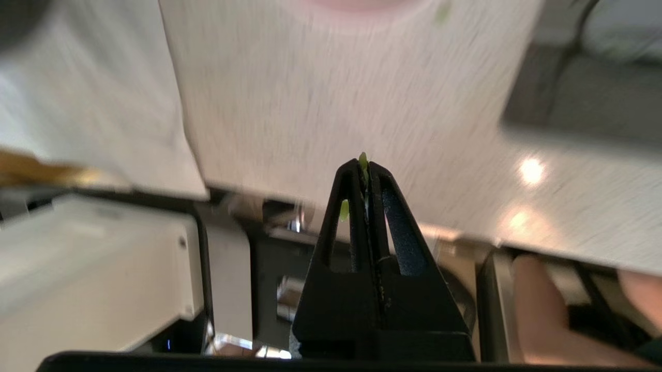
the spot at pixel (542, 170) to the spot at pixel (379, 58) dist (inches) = 6
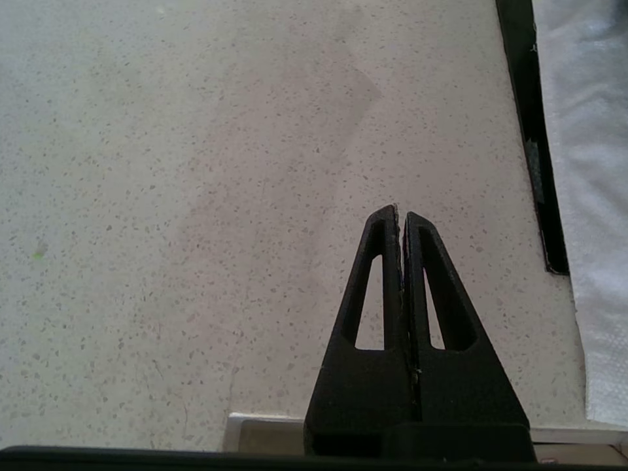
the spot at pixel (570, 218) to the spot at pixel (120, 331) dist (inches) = 13
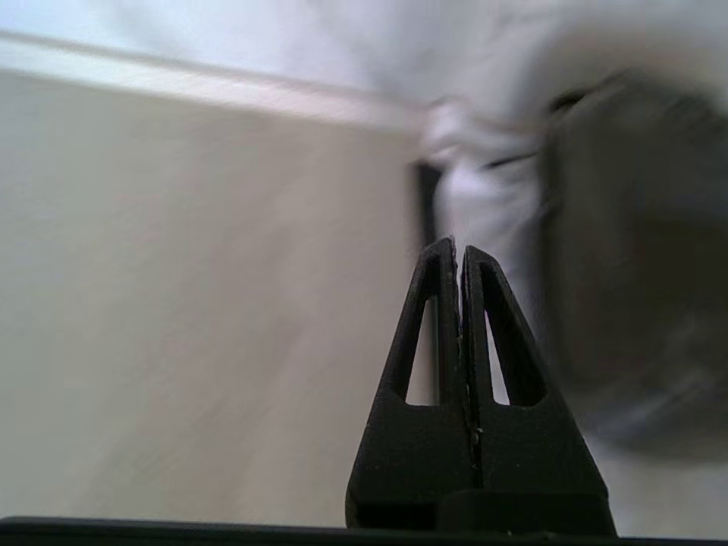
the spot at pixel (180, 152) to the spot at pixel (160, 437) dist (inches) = 14
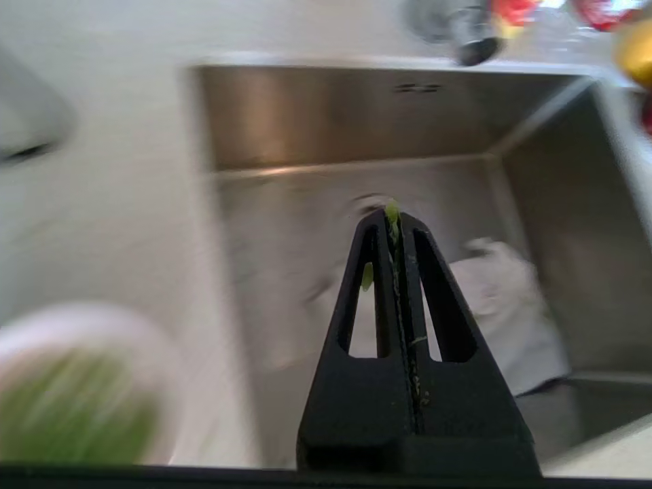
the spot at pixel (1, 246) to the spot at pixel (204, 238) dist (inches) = 5
